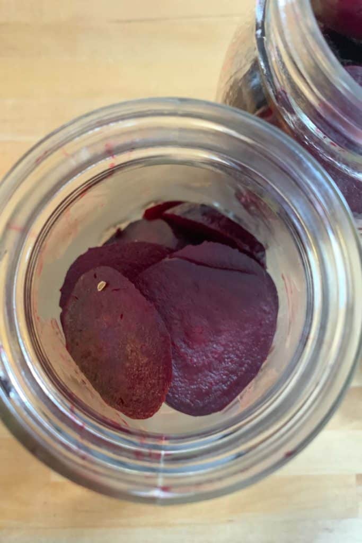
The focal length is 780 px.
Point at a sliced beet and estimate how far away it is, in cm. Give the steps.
Location: (212, 327)
Opposite edges: (207, 247), (219, 410)
Apparent size = sqrt((219 - 207)^2 + (410 - 247)^2) = 163 px
Real size: about 5.6 cm
Depth = focal length * real size / apparent size = 780 * 5.6 / 163 = 26.8 cm
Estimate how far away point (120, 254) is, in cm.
27.8
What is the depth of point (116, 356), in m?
0.261
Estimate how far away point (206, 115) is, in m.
0.264
